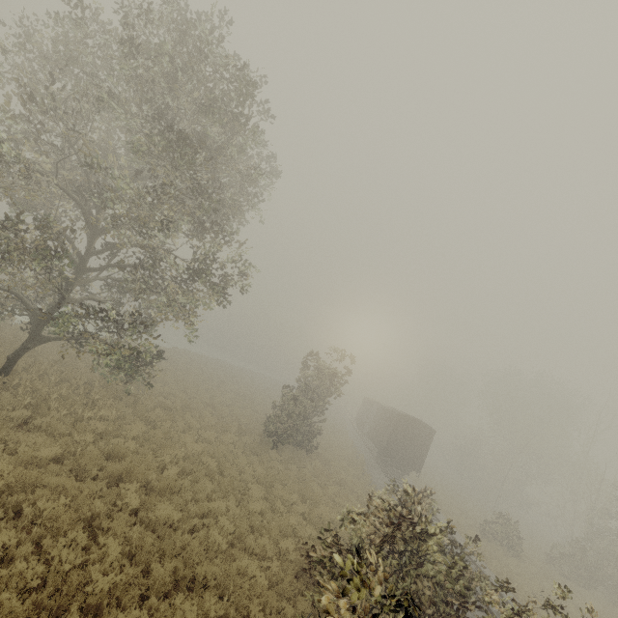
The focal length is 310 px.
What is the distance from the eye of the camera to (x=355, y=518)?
292 inches

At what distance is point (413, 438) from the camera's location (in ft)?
84.2

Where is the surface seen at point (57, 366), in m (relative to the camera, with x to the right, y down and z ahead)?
(-12.03, 2.75, 14.78)

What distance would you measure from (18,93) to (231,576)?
1624 centimetres

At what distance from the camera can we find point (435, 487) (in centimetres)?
2977

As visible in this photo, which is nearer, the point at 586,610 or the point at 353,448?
the point at 586,610

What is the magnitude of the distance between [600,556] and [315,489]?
2347 centimetres

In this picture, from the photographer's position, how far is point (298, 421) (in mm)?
20328

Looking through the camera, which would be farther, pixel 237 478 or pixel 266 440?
pixel 266 440

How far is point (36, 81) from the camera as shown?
426 inches

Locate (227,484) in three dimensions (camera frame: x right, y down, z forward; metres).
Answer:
(-2.94, 6.31, 11.13)

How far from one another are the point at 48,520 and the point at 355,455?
82.9 ft

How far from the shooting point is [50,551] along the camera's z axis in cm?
560

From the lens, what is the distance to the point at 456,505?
27141mm

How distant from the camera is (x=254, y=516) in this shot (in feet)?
34.5

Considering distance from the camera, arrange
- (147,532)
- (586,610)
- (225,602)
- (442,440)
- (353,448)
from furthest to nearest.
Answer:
(442,440), (353,448), (147,532), (225,602), (586,610)

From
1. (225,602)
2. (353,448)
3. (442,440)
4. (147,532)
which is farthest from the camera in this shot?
(442,440)

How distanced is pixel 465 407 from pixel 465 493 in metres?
29.6

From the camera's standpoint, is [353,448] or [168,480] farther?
[353,448]

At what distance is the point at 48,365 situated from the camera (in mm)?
14008
